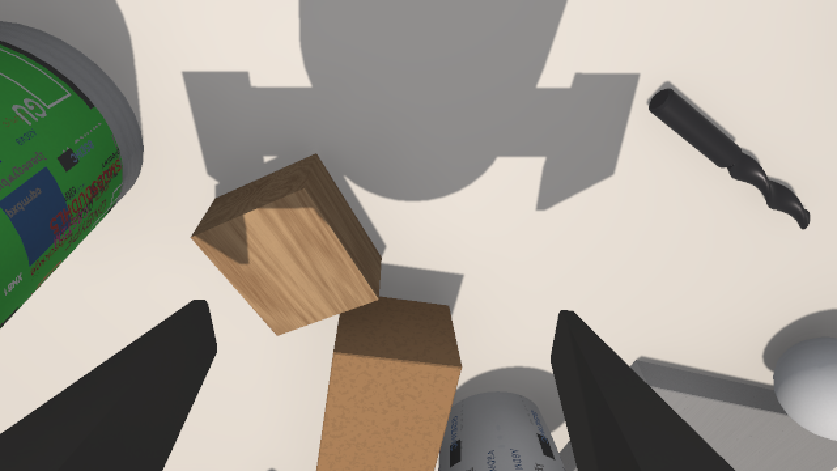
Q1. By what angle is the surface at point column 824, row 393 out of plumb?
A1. 28 degrees

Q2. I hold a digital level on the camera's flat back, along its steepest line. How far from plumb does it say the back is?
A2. 55 degrees

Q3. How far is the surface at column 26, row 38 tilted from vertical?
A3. 0 degrees

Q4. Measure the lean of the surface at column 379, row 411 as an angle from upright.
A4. 78 degrees

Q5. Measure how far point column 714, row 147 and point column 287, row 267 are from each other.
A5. 14.6cm

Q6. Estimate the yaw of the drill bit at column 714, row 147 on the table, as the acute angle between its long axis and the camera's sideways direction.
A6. 34 degrees

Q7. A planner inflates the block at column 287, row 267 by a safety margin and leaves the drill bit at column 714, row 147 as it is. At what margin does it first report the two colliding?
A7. 10.6cm

